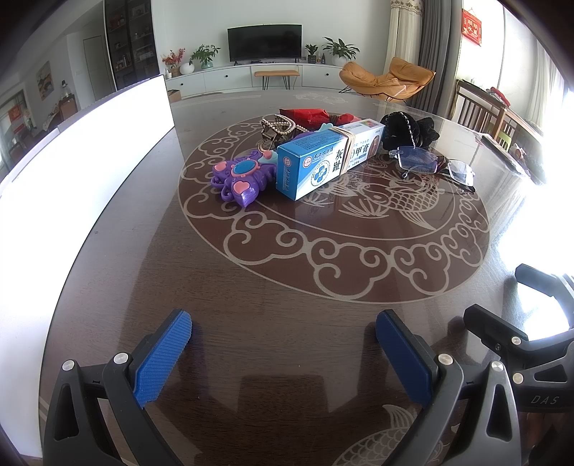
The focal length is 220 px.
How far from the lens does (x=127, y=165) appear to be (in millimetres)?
211

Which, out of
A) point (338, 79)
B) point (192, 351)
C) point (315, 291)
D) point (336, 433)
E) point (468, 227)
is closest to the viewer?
point (336, 433)

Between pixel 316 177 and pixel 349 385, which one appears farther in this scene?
pixel 316 177

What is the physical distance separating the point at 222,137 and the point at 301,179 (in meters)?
0.168

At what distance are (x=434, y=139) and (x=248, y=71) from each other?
8.701 feet

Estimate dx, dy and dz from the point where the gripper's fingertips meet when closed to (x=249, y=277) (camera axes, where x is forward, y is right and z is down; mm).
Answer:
(3, -19, -17)

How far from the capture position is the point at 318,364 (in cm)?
10.1

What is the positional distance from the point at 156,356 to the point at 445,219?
0.233 metres

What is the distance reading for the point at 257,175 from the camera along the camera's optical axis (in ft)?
0.542

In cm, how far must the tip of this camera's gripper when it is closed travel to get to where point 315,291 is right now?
2.2

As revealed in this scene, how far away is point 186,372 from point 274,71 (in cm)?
272.0

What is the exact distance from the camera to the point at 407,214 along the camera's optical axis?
0.166 metres

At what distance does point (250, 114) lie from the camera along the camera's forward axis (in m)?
0.315

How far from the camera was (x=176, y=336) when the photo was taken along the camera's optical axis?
9.2 centimetres

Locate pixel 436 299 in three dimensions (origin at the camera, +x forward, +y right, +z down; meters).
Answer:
(0.118, 0.103, 0.034)

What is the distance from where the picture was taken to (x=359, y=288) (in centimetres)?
12.7

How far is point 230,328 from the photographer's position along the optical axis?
114 millimetres

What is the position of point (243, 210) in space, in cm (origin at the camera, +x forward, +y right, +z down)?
(16.9, -3.0, -2.9)

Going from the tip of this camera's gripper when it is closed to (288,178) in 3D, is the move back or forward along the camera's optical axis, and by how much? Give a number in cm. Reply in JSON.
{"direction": "forward", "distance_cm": 3.0}

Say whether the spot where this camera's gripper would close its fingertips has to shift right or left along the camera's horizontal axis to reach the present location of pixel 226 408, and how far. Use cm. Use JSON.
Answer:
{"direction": "left", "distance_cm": 2.7}

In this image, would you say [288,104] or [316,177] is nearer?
[316,177]

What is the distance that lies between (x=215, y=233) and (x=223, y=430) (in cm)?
12.9

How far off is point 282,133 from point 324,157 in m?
0.076

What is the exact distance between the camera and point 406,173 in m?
0.200

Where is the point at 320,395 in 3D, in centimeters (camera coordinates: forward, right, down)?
(9.1, 1.9, 7.3)

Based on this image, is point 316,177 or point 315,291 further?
point 316,177

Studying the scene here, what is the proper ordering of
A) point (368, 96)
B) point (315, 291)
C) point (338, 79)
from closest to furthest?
point (315, 291)
point (368, 96)
point (338, 79)
